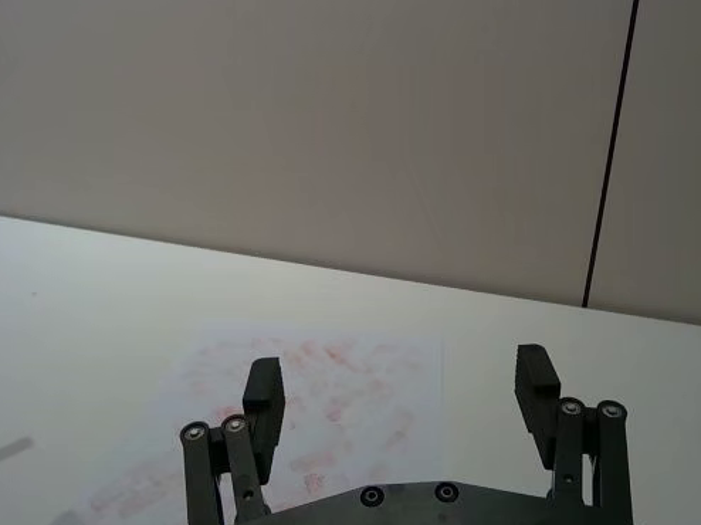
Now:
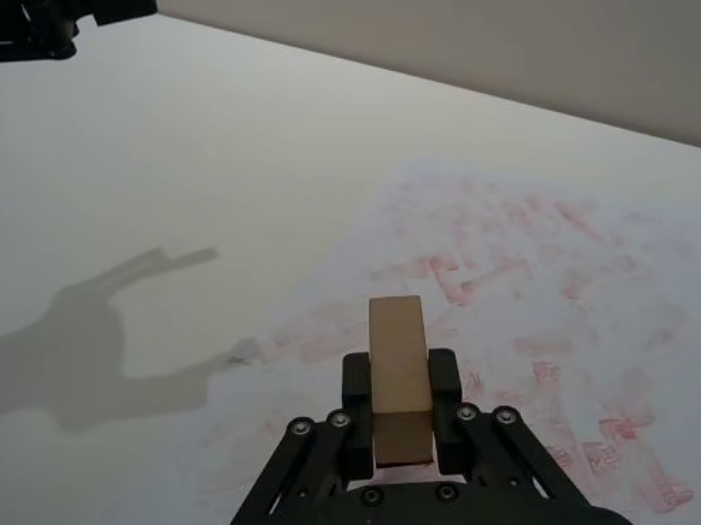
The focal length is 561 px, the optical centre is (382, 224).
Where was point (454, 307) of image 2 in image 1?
hidden
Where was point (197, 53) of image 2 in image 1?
out of view
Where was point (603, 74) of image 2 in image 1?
[354, 238]
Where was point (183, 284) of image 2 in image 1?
[0, 476]
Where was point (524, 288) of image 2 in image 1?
[299, 419]
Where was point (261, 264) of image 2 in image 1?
[77, 442]
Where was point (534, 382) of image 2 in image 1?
[306, 491]
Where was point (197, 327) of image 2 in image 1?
[18, 511]
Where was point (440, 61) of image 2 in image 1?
[229, 236]
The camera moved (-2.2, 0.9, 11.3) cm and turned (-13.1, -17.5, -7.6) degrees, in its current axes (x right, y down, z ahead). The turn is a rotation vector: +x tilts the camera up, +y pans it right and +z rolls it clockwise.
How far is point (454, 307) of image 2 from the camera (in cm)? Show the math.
Same point in image 1: hidden, so can't triangulate
Depth ≈ 28.5 cm
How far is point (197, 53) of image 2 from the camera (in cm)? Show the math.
Same point in image 1: out of view, so can't triangulate
Depth ≈ 58.0 cm
